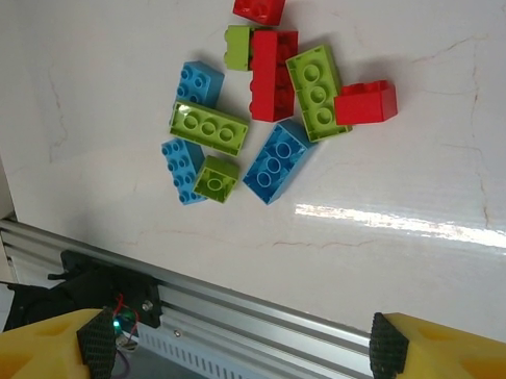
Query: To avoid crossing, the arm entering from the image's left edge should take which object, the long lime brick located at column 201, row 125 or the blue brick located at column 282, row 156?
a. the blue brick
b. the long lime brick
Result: b
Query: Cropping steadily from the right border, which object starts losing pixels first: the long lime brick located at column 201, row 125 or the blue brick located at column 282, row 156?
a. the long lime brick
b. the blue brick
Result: b
